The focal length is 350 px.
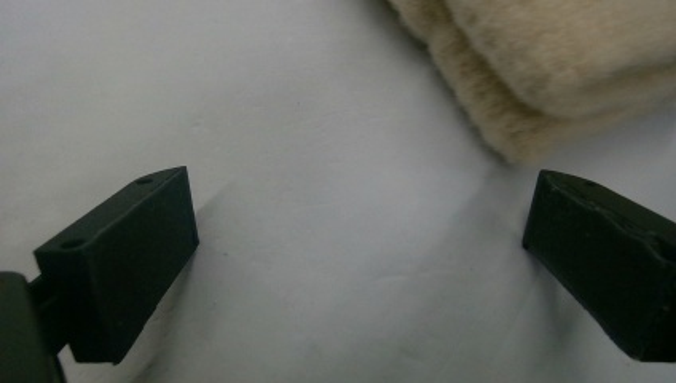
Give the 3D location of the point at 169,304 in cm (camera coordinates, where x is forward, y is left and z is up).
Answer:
(9.0, 4.4, -2.9)

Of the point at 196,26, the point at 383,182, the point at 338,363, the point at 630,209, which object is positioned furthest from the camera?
the point at 196,26

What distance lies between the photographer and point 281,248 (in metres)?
0.097

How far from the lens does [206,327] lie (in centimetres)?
8.8

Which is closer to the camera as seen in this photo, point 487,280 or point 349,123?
point 487,280

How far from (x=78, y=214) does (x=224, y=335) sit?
5.7cm

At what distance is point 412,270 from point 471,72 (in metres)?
0.060

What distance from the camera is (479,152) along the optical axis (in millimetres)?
111

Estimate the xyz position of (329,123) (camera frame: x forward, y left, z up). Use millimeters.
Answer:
(114, 3, 22)

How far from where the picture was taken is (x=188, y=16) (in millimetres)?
133

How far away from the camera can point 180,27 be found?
0.428 ft

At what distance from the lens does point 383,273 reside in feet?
0.310

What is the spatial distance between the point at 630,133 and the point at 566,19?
0.062 metres

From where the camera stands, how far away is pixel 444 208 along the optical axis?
4.05 inches

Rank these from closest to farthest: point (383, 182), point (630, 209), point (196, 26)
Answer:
point (630, 209)
point (383, 182)
point (196, 26)

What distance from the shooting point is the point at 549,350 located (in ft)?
0.286

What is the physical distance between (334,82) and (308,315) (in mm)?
77

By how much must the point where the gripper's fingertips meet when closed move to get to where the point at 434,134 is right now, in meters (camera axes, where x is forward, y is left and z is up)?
(0.002, -0.022, 0.021)

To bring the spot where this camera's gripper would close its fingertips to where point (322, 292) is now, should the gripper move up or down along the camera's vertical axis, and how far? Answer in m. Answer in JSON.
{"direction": "down", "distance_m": 0.025}

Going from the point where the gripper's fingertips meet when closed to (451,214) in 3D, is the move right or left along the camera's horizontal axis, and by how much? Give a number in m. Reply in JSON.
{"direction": "right", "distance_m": 0.024}

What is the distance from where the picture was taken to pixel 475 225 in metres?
0.101

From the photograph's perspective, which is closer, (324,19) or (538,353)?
(538,353)

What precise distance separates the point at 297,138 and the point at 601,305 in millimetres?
88

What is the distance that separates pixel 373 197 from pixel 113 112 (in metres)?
0.090

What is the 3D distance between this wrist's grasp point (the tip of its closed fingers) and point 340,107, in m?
0.032

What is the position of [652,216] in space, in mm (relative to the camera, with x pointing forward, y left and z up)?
(62, -57, -4)
